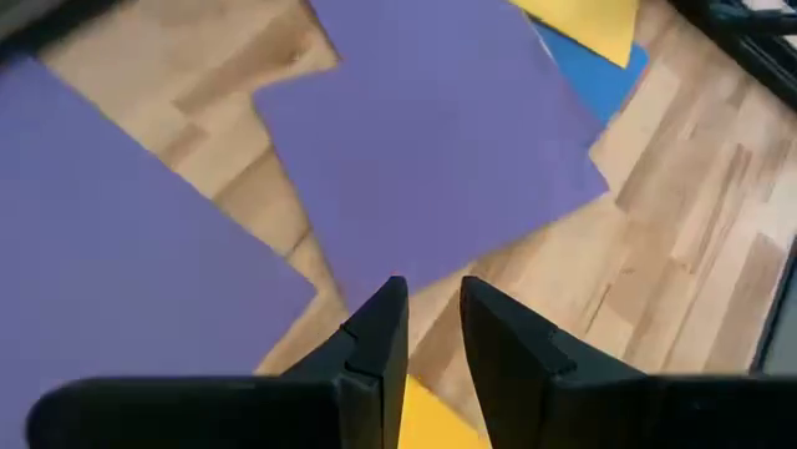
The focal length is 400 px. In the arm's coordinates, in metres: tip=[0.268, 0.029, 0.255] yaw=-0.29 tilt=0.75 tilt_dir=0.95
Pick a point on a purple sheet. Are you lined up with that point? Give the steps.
Purple sheet: pixel (436, 136)
Spot straight below the gripper: (327, 353)
Offset right in the picture ≈ 0.096 m
Offset up in the picture ≈ 0.213 m
Picture right, in the arm's axes = (cos(yaw), sin(yaw)) = (cos(-0.29), sin(-0.29)) = (0.958, -0.286)
Picture up, in the arm's axes = (-sin(yaw), cos(yaw)) = (0.286, 0.958)
Move = offset right * picture right + offset up * picture up = 0.096 * (0.958, -0.286) + 0.213 * (0.286, 0.958) = (0.153, 0.177) m
Target = tip + move = (0.268, 0.029) + (0.153, 0.177) = (0.421, 0.206) m
Distance to move = sqrt(0.153^2 + 0.177^2) = 0.234 m
Lined up (within 0.02 m)? 0.234 >= 0.02, so no
